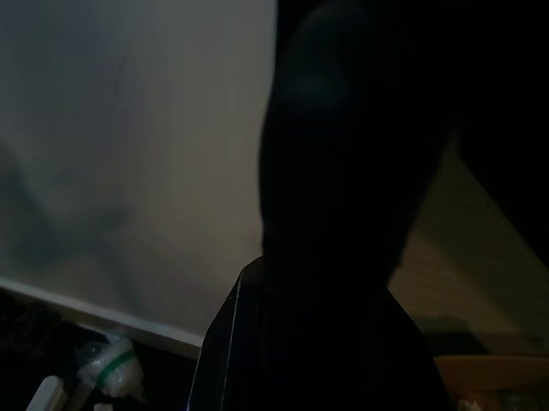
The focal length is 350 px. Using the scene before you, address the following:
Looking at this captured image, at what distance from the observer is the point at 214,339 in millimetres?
68

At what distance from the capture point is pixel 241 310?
2.74 inches

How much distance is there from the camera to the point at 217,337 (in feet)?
0.223
